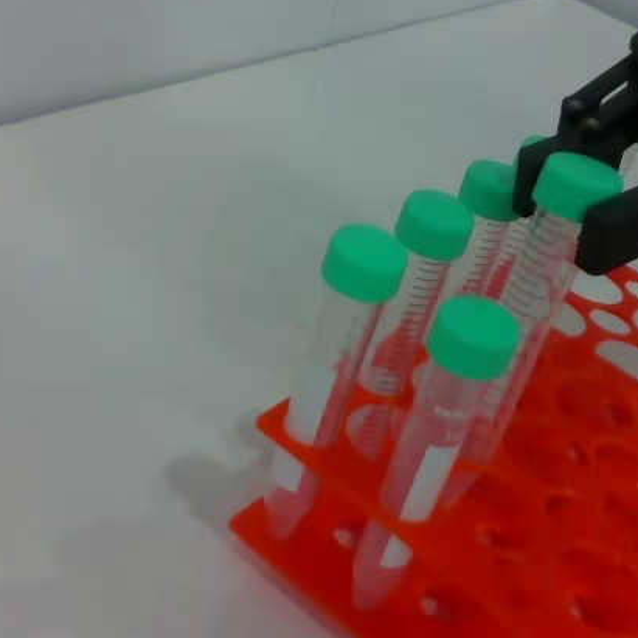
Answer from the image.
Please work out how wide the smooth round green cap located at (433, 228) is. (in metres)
0.019 m.
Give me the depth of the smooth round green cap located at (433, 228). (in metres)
0.251 m.
